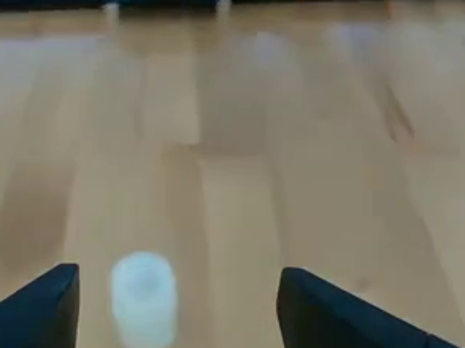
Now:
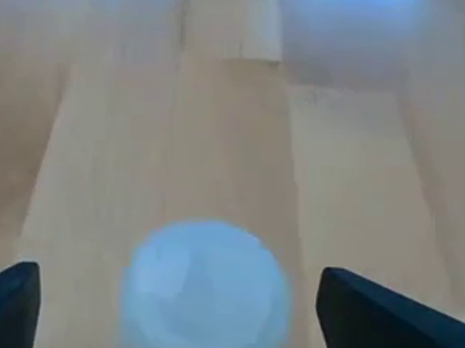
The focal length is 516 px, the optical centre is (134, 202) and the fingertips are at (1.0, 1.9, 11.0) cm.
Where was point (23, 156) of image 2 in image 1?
[55, 219]
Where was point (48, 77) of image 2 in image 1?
[62, 167]
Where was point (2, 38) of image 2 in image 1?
[32, 143]
